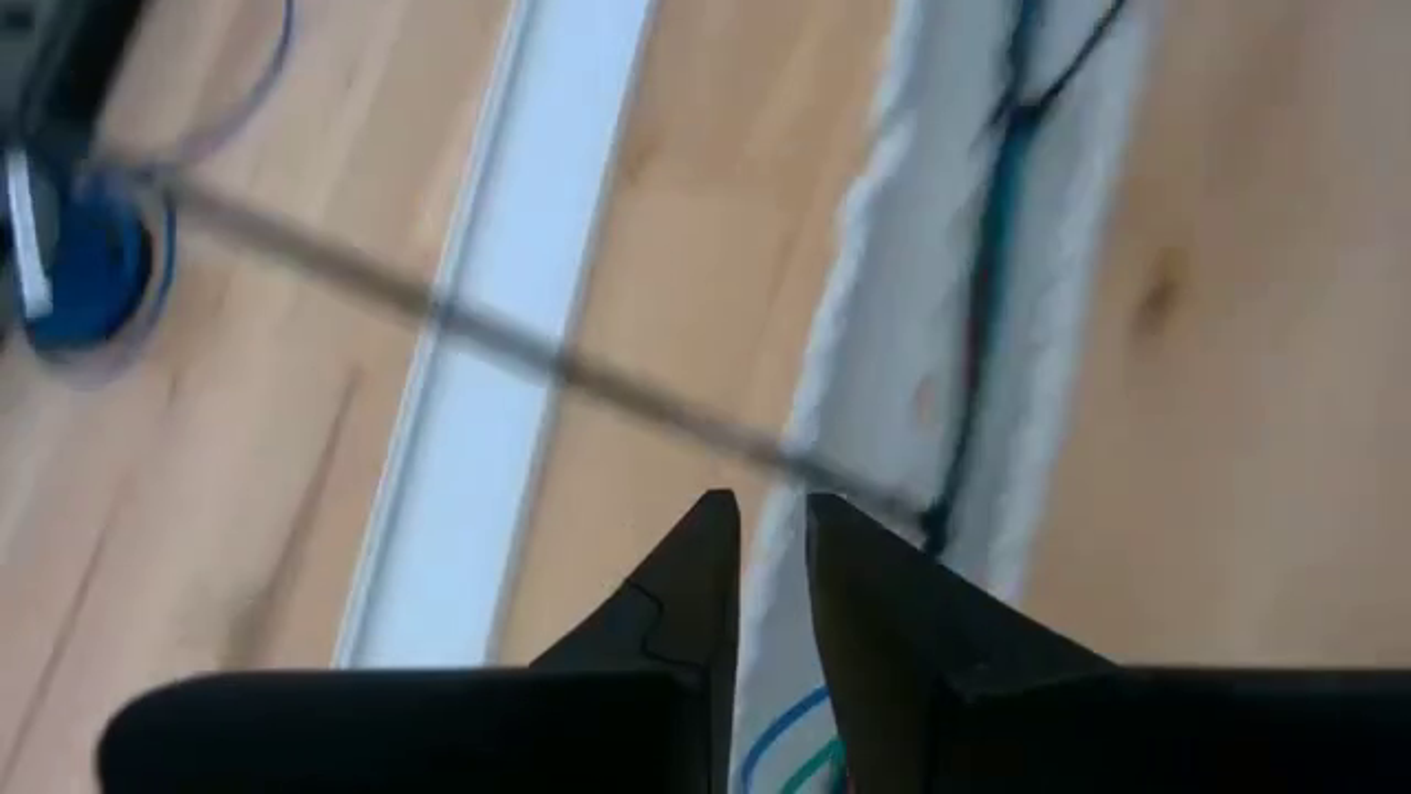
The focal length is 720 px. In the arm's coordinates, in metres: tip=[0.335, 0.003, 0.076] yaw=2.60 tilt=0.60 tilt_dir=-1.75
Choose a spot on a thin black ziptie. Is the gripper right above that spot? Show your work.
Thin black ziptie: pixel (442, 309)
Going straight down, the gripper lands at: (826, 538)
Gap right in the picture: about -0.120 m
Gap up in the picture: about 0.074 m
Picture right, in the arm's axes = (cos(yaw), sin(yaw)) = (cos(2.60), sin(2.60)) = (-0.857, 0.516)
Picture up, in the arm's axes = (-sin(yaw), cos(yaw)) = (-0.516, -0.857)
Move = gap right * picture right + gap up * picture up = -0.120 * (-0.857, 0.516) + 0.074 * (-0.516, -0.857) = (0.065, -0.125) m
New position = tip + move = (0.335, 0.003) + (0.065, -0.125) = (0.400, -0.122) m
Distance to move = sqrt(0.065^2 + (-0.125)^2) = 0.141 m
Lined up (within 0.02 m)? 0.141 >= 0.02, so no
